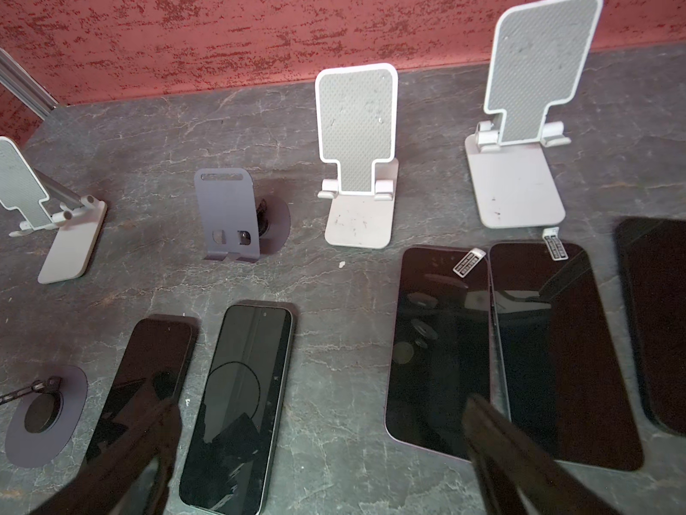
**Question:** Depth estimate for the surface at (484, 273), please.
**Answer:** Approx. 0.253 m.

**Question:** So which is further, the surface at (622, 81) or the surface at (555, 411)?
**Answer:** The surface at (622, 81).

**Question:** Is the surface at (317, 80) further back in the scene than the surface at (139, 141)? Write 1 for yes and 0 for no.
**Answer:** 0

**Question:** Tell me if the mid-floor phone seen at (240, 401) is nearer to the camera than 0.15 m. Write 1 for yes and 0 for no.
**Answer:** 0

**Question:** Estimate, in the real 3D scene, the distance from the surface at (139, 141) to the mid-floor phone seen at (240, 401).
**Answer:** Approx. 0.428 m.

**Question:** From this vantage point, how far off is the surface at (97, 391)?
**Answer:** Approx. 0.264 m.

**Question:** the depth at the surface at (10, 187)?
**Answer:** Approx. 0.292 m.

